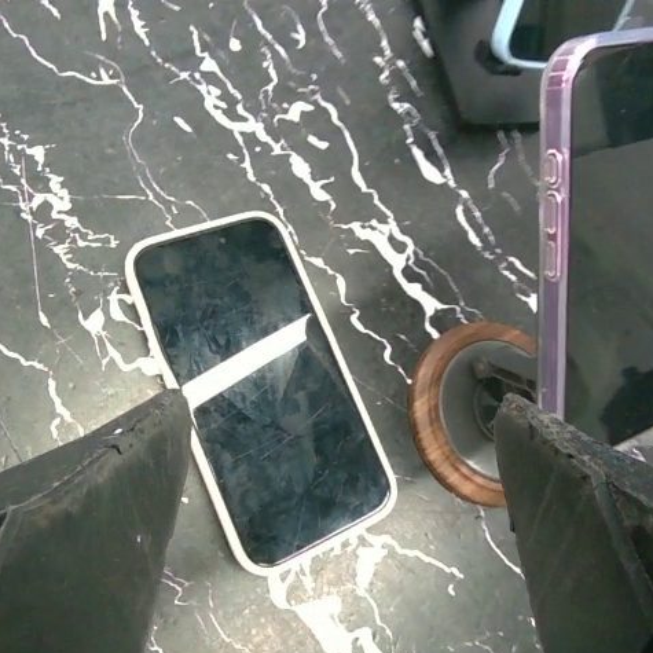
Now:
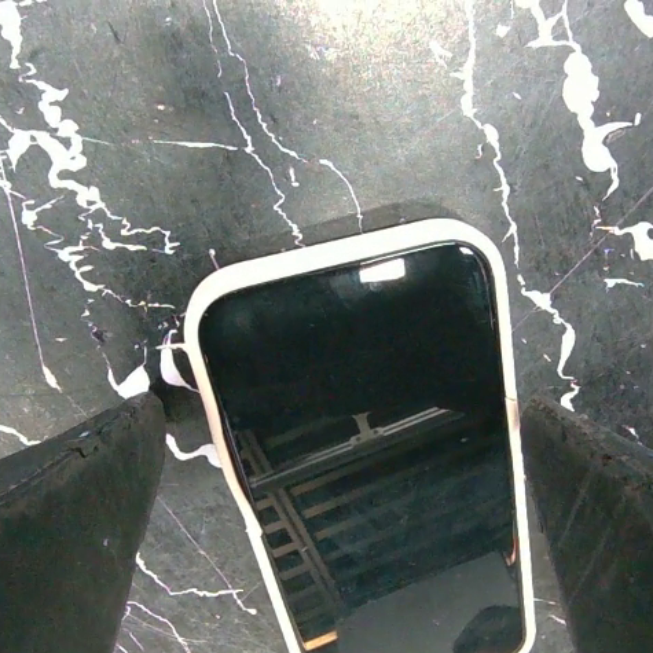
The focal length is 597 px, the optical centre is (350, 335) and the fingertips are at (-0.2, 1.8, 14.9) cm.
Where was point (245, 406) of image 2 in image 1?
[164, 307]
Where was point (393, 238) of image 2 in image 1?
[227, 219]
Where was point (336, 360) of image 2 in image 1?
[211, 278]
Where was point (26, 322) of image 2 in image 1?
[33, 286]
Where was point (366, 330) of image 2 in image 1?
[224, 262]
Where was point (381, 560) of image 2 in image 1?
[266, 416]
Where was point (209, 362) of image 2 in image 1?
[141, 282]
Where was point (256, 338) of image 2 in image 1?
[165, 269]
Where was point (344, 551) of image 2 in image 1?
[240, 410]
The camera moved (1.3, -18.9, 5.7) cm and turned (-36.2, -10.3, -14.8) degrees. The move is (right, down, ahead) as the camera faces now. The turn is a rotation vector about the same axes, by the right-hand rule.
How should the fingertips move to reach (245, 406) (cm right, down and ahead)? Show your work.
Match in image 1: (164, 307)
Lens distortion: small
Without the rotation = (164, 307) rotated by (36.2, 10.3, 14.8) degrees = (316, -182)
Parallax in y = -182 - 406 = -588 px
Pixels from centre = -182 - 335 = -517 px
Depth = (focal length * move down - pixels from centre * move ahead) / parallax = (597 * (-18.9) - (-517) * 5.7) / (-588) = (-11283.3 - (-2946.9)) / (-588) = -8336.4 / (-588) = 14.2 cm
Right of the camera = (x - centre x) * depth / focal length = (245 - 350) * 14.2 / 597 = -2.5 cm
Down from the camera = (y - centre y) * depth / focal length = (406 - 335) * 14.2 / 597 = 1.7 cm
Offset = (right, down, depth) - fingertips = (-2.5, 1.7, 14.2) - (-0.2, 1.8, 14.9) = (-2.3, -0.1, -0.7) cm
Would closing now pinch that exact spot? maybe
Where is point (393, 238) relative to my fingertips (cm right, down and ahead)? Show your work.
Match in image 1: (227, 219)
Lens distortion: small
Without the rotation = (227, 219) rotated by (36.2, 10.3, 14.8) degrees = (421, -327)
Parallax in y = -327 - 238 = -565 px
Pixels from centre = -327 - 335 = -662 px
Depth = (focal length * move down - pixels from centre * move ahead) / parallax = (597 * (-18.9) - (-662) * 5.7) / (-565) = (-11283.3 - (-3773.4)) / (-565) = -7509.9 / (-565) = 13.3 cm
Right of the camera = (x - centre x) * depth / focal length = (393 - 350) * 13.3 / 597 = 1.0 cm
Down from the camera = (y - centre y) * depth / focal length = (238 - 335) * 13.3 / 597 = -2.2 cm
Offset = (right, down, depth) - fingertips = (1.0, -2.2, 13.3) - (-0.2, 1.8, 14.9) = (1.2, -4.0, -1.6) cm
Would closing now pinch that exact spot? no
